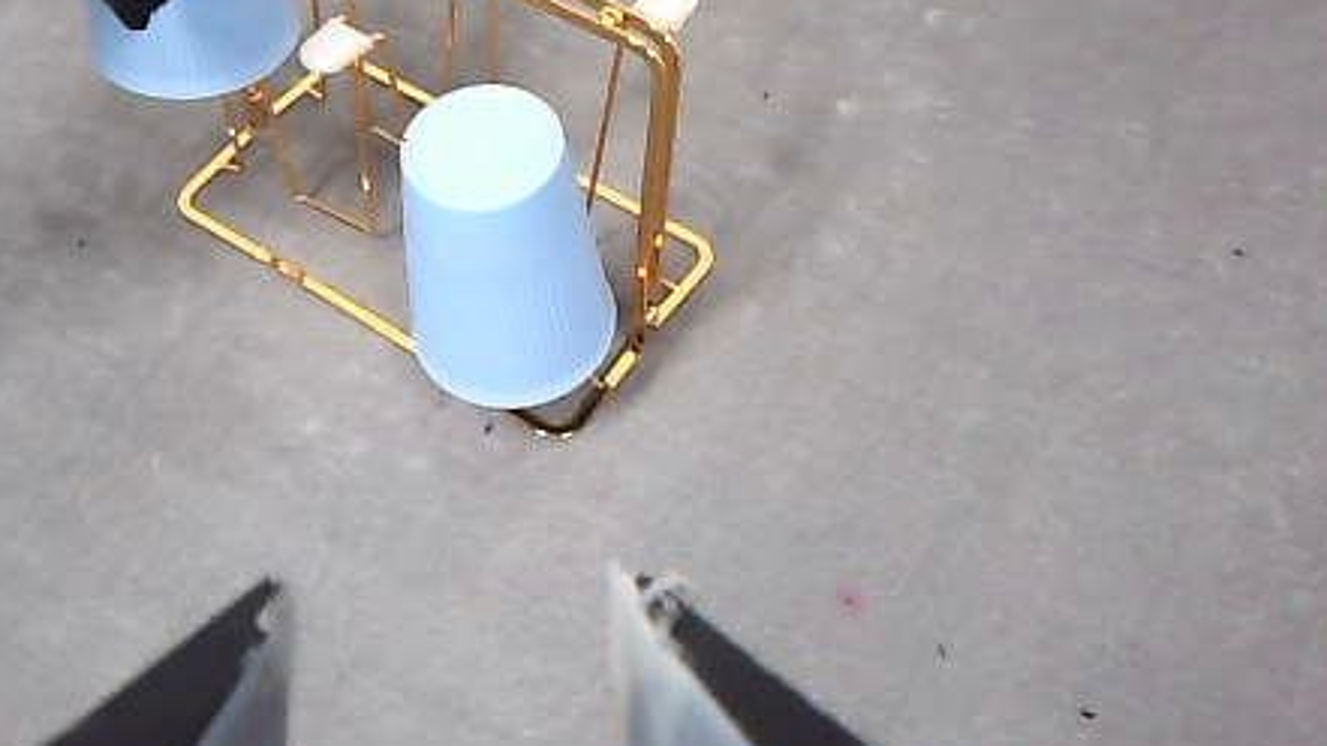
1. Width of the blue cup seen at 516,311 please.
6.8 centimetres
